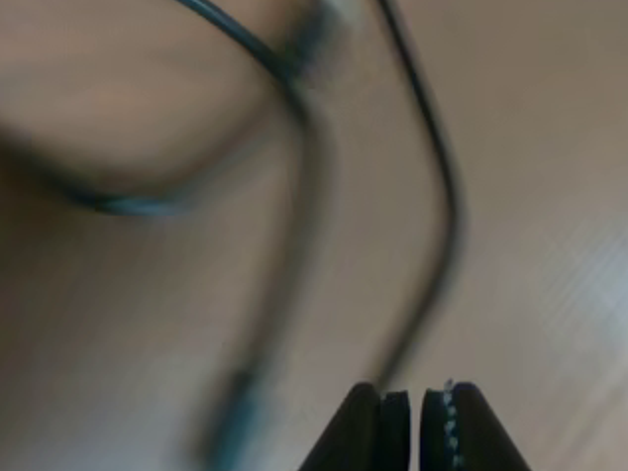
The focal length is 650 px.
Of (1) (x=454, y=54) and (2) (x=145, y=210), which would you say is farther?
(1) (x=454, y=54)

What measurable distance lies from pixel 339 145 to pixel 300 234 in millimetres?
31

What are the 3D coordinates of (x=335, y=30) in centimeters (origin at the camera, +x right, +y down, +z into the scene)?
(0.7, -6.4, 19.8)

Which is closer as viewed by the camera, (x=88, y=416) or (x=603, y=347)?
(x=88, y=416)

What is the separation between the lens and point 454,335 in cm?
20.1

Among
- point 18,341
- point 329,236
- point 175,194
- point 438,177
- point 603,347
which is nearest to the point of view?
point 18,341

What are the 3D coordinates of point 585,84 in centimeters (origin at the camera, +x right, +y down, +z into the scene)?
(11.8, -6.6, 26.3)

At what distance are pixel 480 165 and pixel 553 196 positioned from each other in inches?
1.56

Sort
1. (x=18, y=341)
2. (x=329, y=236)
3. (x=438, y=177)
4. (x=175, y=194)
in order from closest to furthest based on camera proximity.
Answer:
(x=18, y=341), (x=175, y=194), (x=329, y=236), (x=438, y=177)

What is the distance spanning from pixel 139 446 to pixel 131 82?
0.085 metres

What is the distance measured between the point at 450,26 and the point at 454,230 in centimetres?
7.6

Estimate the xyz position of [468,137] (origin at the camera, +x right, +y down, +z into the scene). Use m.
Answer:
(0.054, -0.034, 0.220)

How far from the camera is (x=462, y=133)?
0.717ft

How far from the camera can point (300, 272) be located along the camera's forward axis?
7.00 inches

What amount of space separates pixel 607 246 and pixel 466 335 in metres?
0.089

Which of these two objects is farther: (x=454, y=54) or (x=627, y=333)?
(x=627, y=333)

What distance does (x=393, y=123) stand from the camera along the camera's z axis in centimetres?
20.3

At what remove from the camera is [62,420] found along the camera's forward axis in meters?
0.144

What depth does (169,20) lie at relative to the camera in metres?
0.171

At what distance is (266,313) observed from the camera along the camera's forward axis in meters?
0.171

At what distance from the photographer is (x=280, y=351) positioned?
171mm

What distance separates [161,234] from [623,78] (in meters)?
0.227

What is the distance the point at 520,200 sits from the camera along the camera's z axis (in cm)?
22.7
